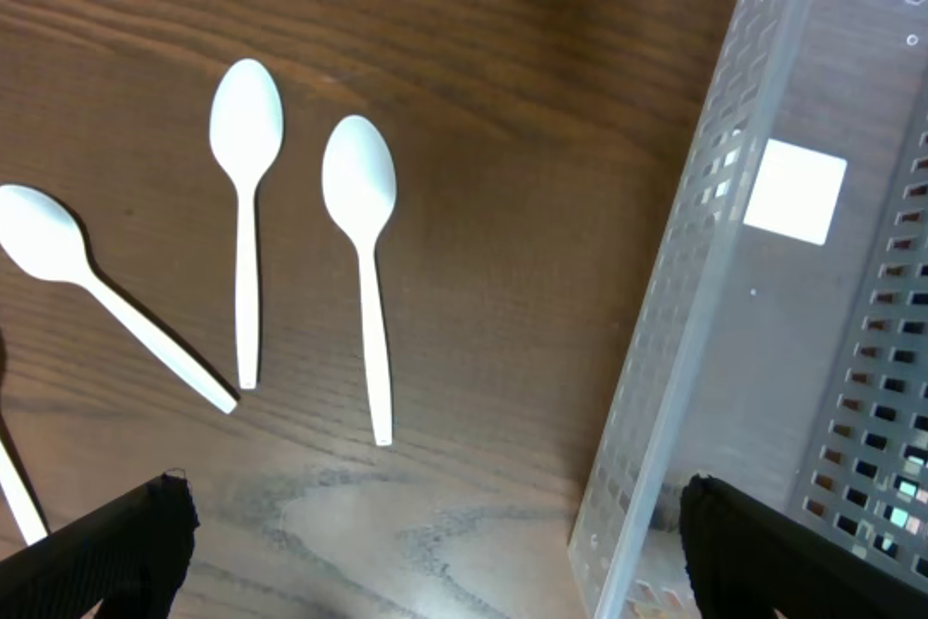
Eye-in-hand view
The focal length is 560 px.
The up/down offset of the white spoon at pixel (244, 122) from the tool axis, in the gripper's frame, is 33 mm up.
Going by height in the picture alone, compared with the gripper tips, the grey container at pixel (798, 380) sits higher.
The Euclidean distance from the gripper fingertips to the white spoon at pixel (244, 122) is 245 mm.
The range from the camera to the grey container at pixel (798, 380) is 286 mm.
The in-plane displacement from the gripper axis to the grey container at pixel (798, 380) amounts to 190 mm right and 87 mm down.
